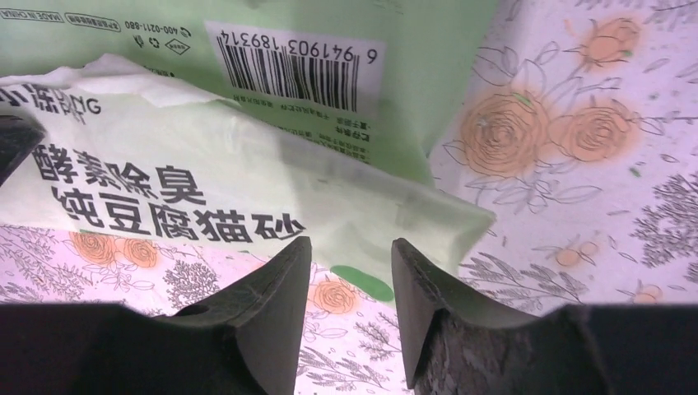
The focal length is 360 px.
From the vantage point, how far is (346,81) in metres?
0.140

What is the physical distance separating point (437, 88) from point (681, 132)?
116mm

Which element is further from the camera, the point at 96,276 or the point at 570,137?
the point at 96,276

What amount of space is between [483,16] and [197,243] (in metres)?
0.179

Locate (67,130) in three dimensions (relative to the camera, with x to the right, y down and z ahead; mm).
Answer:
(-137, -34, 169)

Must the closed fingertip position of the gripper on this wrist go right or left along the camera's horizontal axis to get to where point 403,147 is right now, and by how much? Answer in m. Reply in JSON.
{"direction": "right", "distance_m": 0.022}

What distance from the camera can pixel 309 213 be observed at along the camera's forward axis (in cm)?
16.9

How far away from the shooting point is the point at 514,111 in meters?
0.170

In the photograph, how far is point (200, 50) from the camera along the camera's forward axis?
0.487 ft

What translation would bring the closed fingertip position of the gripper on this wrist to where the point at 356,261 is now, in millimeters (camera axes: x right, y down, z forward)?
(3, 12, 32)

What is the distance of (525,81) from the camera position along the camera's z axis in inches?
6.44

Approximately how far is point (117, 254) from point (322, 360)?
0.562 ft

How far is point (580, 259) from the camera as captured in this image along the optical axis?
0.623 feet

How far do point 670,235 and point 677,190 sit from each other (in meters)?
0.024

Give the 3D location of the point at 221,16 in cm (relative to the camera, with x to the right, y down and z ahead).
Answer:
(-5.1, -7.2, 13.9)

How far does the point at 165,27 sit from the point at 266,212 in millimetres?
90

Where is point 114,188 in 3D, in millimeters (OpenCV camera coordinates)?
(-125, -7, 185)

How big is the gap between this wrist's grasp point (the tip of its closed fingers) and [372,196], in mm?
23

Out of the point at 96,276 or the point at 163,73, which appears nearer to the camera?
the point at 163,73

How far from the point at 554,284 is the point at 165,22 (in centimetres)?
23.1

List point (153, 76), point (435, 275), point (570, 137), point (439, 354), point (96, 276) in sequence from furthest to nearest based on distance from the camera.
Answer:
1. point (96, 276)
2. point (570, 137)
3. point (153, 76)
4. point (435, 275)
5. point (439, 354)

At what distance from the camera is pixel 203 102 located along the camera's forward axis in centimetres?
13.7

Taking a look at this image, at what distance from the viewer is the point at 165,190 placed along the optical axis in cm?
17.7

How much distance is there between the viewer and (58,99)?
159 millimetres

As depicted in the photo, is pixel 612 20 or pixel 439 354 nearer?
pixel 439 354

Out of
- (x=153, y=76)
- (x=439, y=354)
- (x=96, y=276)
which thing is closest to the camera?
(x=439, y=354)

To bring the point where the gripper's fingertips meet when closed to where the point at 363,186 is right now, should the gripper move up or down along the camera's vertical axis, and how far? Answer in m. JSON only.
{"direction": "up", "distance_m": 0.024}
